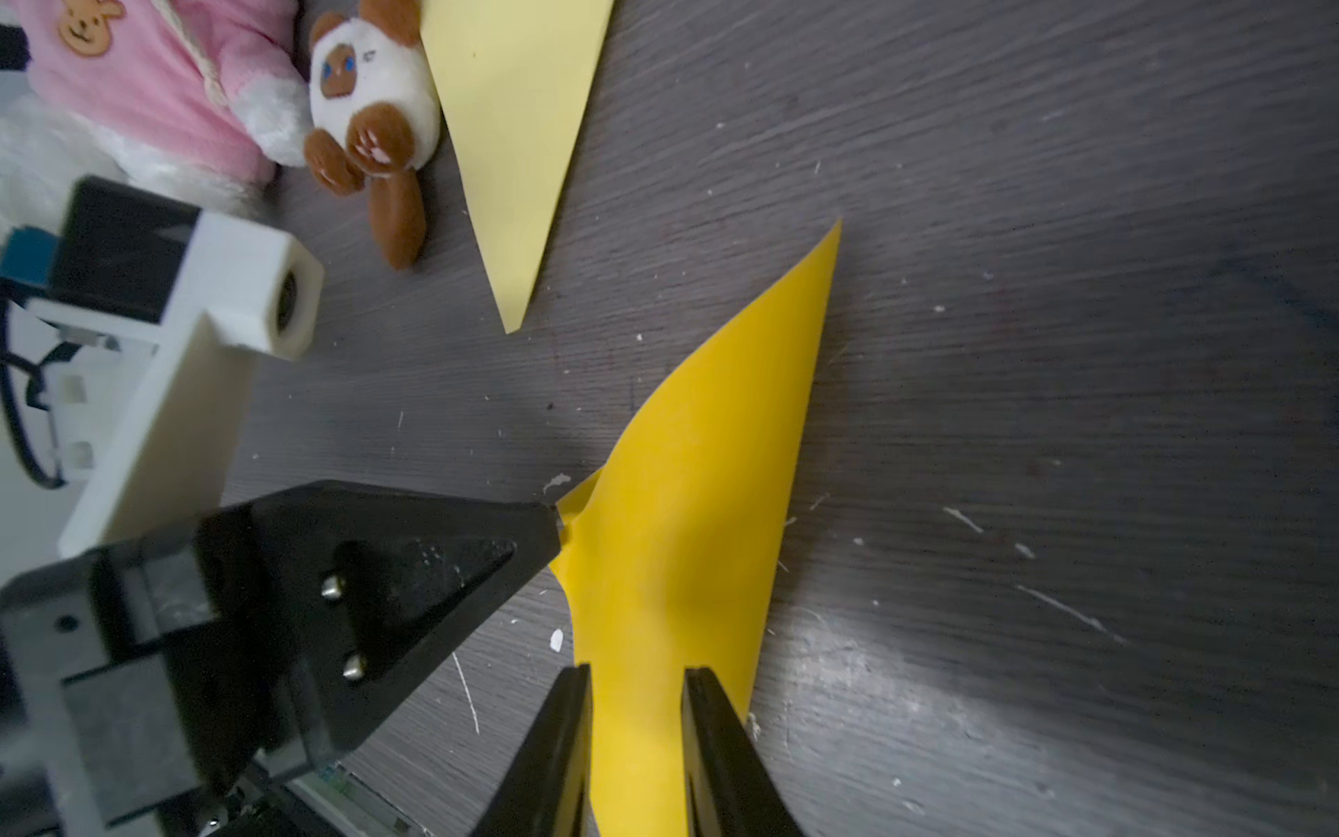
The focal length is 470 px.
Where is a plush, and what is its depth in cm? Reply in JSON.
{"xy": [374, 137], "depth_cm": 19.8}
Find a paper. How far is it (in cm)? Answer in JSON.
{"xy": [513, 54], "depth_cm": 18.5}
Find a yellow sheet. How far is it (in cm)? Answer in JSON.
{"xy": [671, 536], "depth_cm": 12.0}
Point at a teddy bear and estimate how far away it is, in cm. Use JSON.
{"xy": [164, 106], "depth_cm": 26.4}
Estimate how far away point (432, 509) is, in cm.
13.3
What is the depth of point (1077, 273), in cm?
10.6
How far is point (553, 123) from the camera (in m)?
0.180
